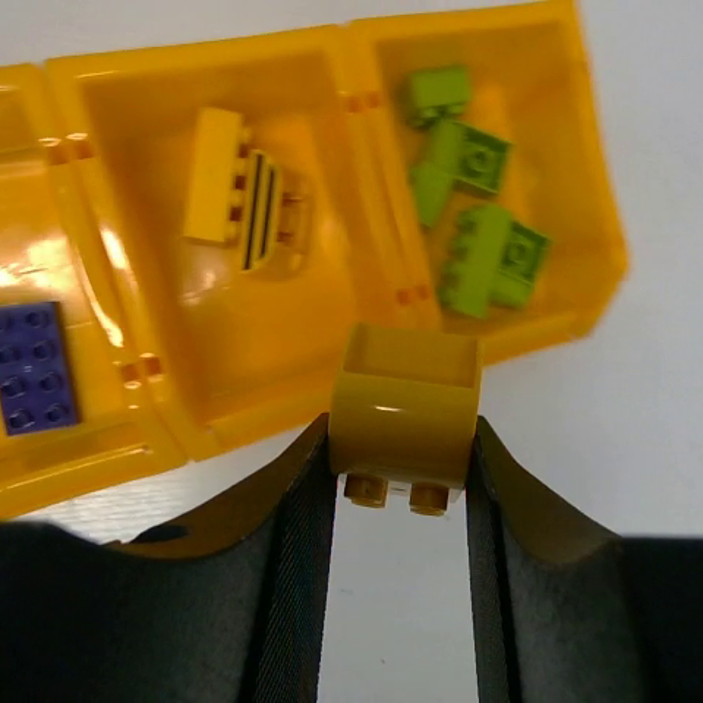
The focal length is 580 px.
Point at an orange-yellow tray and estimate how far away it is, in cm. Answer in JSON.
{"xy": [588, 220], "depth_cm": 31.1}
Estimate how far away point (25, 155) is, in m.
0.272
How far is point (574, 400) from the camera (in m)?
0.387
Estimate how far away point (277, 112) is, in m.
0.302
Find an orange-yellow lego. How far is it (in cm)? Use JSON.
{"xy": [404, 415], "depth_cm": 12.8}
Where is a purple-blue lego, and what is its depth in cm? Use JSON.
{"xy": [22, 366], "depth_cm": 27.7}
